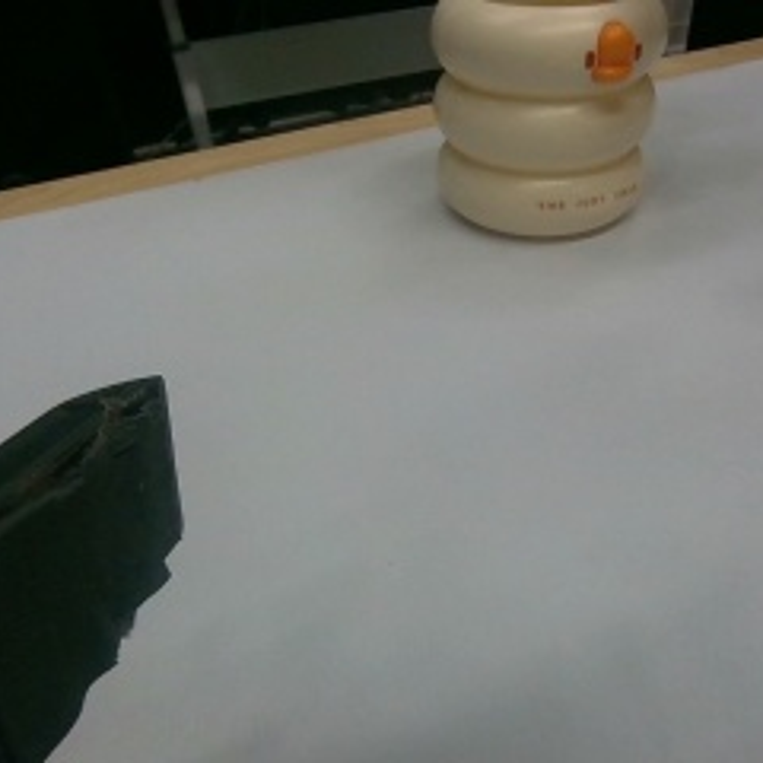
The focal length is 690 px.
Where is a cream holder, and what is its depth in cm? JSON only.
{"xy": [545, 122], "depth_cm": 28.7}
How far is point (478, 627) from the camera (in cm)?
17.6
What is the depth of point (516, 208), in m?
0.31
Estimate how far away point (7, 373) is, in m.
0.26
